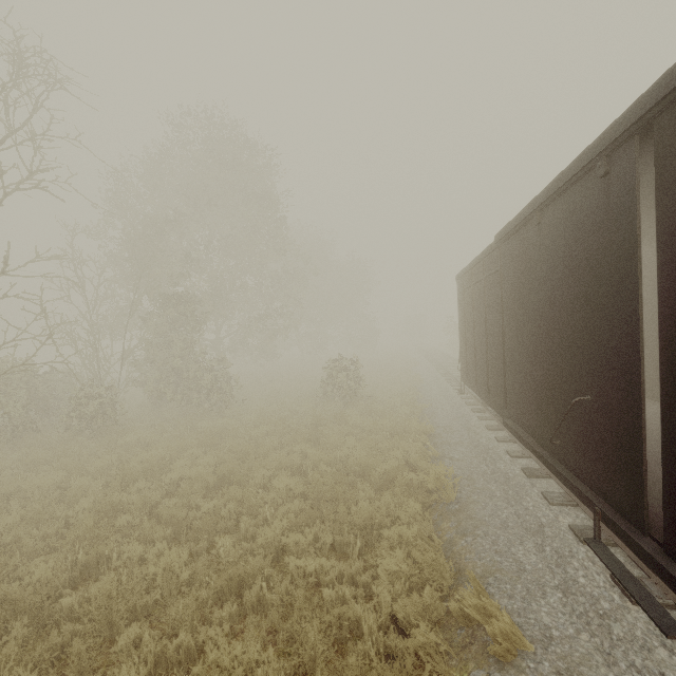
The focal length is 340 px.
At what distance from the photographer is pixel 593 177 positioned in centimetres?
341

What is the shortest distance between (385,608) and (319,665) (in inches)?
38.5

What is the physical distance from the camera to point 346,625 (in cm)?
439

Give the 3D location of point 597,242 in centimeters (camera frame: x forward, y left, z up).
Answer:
(339, -260, 96)

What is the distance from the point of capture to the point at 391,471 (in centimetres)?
737

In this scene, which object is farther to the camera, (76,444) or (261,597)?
(76,444)

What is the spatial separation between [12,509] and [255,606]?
6621 mm

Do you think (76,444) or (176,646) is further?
(76,444)

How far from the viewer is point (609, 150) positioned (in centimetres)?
305

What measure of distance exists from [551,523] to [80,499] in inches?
359

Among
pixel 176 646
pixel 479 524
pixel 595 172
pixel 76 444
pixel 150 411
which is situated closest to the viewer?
pixel 595 172

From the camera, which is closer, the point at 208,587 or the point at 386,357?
the point at 208,587

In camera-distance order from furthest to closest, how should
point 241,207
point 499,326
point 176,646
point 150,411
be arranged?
point 241,207
point 150,411
point 499,326
point 176,646

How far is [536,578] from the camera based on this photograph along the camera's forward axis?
4.32 m

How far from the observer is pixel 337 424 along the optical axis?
12.7 m

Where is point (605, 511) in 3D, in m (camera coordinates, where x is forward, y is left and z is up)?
(3.28, -2.60, -1.69)

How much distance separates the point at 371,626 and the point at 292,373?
22.9m

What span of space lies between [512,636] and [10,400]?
15857mm

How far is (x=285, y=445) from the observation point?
10742 millimetres

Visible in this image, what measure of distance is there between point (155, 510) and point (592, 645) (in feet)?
24.2

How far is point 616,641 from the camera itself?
3.33 metres

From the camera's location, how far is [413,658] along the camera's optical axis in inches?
143

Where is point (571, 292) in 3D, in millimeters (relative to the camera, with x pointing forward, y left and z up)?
(3928, -2719, 534)
